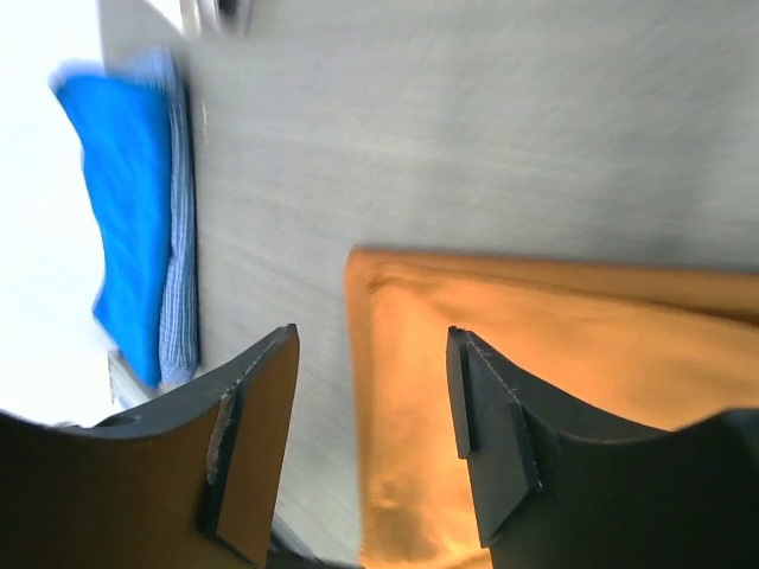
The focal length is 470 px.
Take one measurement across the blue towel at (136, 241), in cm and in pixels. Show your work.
Physical size: about 28.3 cm
Edge pixels: (108, 77), (160, 378)
Size in the image = sqrt((160 - 108)^2 + (378 - 77)^2) = 305 px
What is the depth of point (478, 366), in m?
0.110
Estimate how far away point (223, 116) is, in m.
0.359
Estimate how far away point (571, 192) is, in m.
0.186
